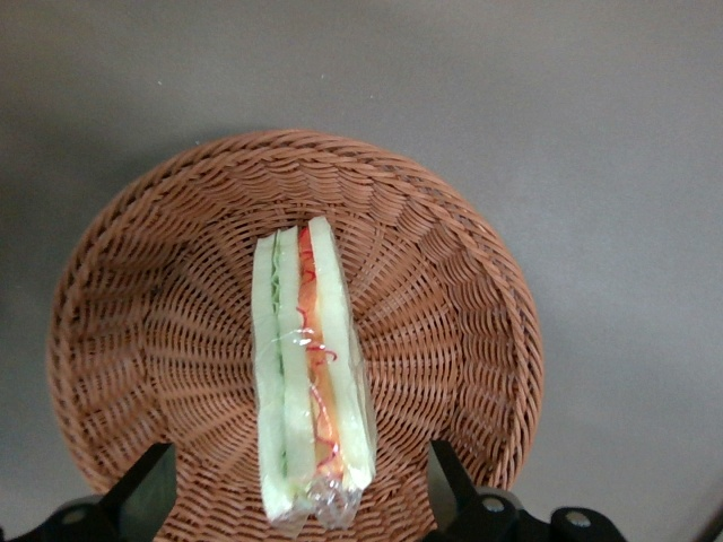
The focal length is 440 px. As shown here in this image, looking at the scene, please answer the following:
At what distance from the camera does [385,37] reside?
0.891 feet

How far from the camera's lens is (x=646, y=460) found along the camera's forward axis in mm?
327

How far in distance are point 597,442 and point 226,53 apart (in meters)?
0.373

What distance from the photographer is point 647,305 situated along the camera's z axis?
0.304m

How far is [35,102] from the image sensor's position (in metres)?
0.280

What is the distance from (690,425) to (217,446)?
1.132 feet

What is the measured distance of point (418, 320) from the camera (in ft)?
0.946

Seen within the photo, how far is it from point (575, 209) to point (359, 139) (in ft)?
0.494

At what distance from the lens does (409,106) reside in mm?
279

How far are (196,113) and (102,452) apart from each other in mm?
224

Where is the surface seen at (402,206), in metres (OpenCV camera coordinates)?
(0.022, -0.041, 0.252)

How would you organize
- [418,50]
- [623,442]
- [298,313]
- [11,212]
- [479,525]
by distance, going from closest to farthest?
[479,525] < [298,313] < [418,50] < [11,212] < [623,442]

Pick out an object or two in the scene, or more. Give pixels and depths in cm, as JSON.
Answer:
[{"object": "basket", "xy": [452, 283], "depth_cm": 28.1}, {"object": "sandwich", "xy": [307, 373], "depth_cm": 20.8}]

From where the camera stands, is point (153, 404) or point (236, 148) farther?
point (153, 404)

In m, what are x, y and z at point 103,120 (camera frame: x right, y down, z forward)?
(-0.169, -0.101, 0.282)

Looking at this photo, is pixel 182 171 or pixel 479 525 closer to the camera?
pixel 479 525

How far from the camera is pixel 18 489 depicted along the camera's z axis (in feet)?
1.094

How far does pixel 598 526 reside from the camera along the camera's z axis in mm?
94
